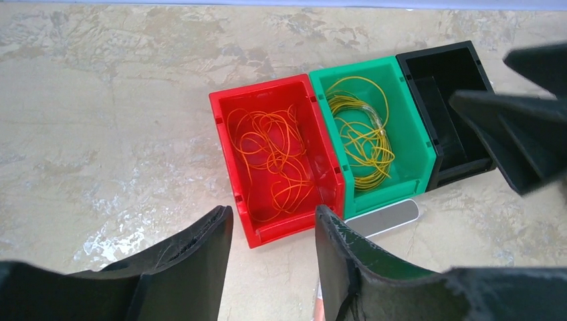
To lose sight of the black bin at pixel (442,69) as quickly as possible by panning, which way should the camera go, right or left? Left
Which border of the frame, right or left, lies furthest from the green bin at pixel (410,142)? Left
